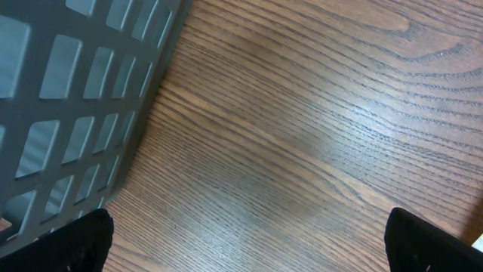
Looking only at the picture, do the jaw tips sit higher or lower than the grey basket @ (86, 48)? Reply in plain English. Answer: In the picture, the jaw tips appear lower than the grey basket @ (86, 48).
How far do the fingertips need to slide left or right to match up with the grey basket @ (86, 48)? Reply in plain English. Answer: Centering the tool tip on the grey basket @ (86, 48) calls for a sideways translation of 78 mm to the left.
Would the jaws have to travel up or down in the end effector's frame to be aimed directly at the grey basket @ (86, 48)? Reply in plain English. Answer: For pointing at the grey basket @ (86, 48), the required vertical shift in the gripper's frame is up.
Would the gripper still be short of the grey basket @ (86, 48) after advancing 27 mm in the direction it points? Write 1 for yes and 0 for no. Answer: 1
